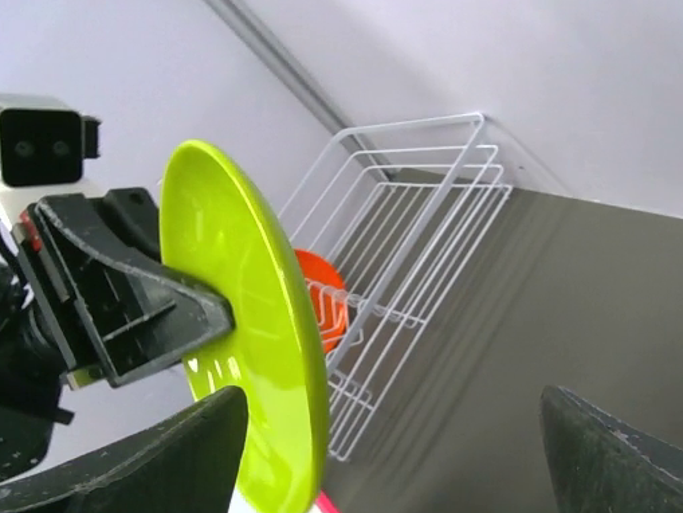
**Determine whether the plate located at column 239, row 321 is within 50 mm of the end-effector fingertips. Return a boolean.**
False

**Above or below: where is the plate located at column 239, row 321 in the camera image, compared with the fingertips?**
Above

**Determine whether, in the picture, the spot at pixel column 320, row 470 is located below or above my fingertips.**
Below

